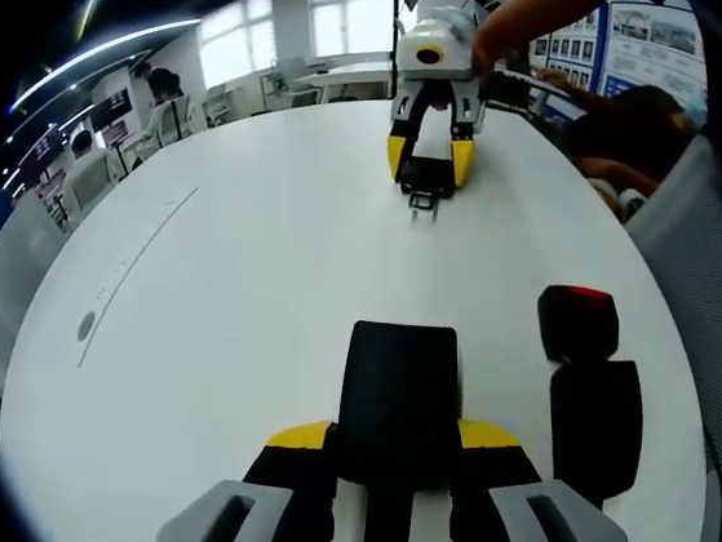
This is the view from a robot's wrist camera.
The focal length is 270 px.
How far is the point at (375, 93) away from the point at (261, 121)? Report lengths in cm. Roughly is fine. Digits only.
207
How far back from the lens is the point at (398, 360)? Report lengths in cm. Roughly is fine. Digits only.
10
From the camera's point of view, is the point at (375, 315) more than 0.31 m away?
no
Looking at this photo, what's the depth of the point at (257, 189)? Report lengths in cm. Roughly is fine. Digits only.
29
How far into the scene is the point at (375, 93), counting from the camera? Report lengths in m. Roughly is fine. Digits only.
2.14
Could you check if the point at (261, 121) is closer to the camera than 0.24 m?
no
